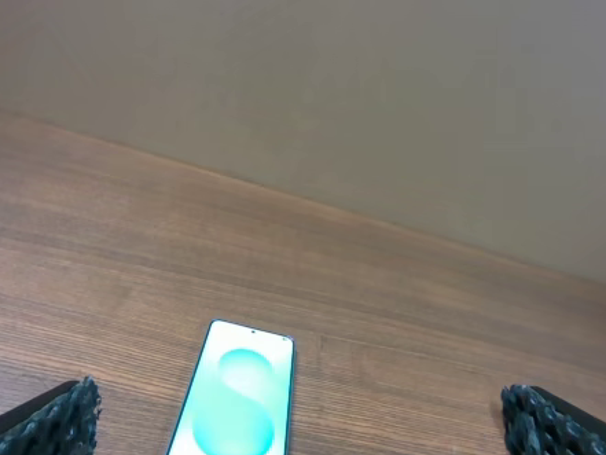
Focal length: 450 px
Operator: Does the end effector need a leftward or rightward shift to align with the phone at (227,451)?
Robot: Left
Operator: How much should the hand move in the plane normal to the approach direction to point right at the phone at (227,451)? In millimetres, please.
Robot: Left 47 millimeters and down 149 millimeters
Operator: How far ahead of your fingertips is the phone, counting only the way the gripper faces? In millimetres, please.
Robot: 111 millimeters
